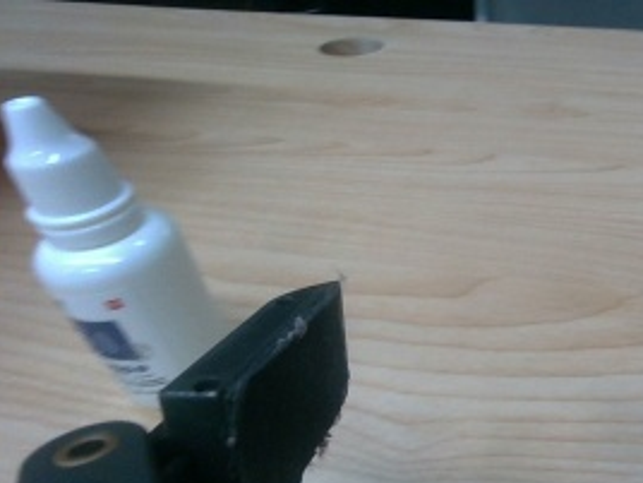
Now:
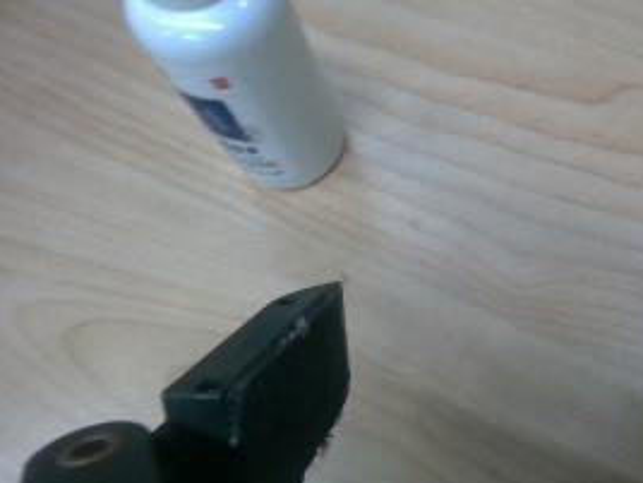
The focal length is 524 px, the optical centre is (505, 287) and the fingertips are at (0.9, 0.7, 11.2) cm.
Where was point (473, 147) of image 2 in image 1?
[357, 345]
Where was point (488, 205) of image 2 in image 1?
[373, 388]
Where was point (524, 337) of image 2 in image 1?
out of view
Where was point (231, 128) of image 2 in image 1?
[122, 348]
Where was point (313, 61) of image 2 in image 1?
[209, 298]
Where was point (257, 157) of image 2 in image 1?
[146, 375]
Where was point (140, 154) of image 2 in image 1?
[23, 405]
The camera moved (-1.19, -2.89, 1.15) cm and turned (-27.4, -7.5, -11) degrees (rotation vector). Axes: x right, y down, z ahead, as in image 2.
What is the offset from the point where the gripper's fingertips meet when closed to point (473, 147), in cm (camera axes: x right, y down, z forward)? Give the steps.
Match in image 1: (357, 345)
Lens distortion: small
Corrected for the turn = (357, 345) rotated by (27.4, 7.5, 11) degrees = (438, 63)
Disparity in y = 63 − 147 = -84 px
Pixels from centre = 63 − 287 = -224 px
Depth = (focal length × move down − pixels from centre × move ahead) / disparity = (524 × (-2.89) − (-224) × 1.15) / (-84) = (-1514.36 − (-257.6)) / (-84) = -1256.76 / (-84) = 15.0 cm
Right of the camera = (x − centre x) × depth / focal length = (473 − 505) × 15.0 / 524 = -0.9 cm
Down from the camera = (y − centre y) × depth / focal length = (147 − 287) × 15.0 / 524 = -4.0 cm
Offset = (right, down, depth) − fingertips = (-0.9, -4.0, 15.0) − (0.9, 0.7, 11.2) = (-1.8, -4.7, 3.8) cm
Between the fingers? no
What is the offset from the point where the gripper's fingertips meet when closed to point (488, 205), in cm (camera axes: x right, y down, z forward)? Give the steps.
Match in image 1: (373, 388)
Lens distortion: small
Corrected for the turn = (373, 388) rotated by (27.4, 7.5, 11) degrees = (449, 113)
Disparity in y = 113 − 205 = -92 px
Pixels from centre = 113 − 287 = -174 px
Depth = (focal length × move down − pixels from centre × move ahead) / disparity = (524 × (-2.89) − (-174) × 1.15) / (-92) = (-1514.36 − (-200.1)) / (-92) = -1314.26 / (-92) = 14.3 cm
Right of the camera = (x − centre x) × depth / focal length = (488 − 505) × 14.3 / 524 = -0.5 cm
Down from the camera = (y − centre y) × depth / focal length = (205 − 287) × 14.3 / 524 = -2.2 cm
Offset = (right, down, depth) − fingertips = (-0.5, -2.2, 14.3) − (0.9, 0.7, 11.2) = (-1.4, -2.9, 3.1) cm
Between the fingers? no
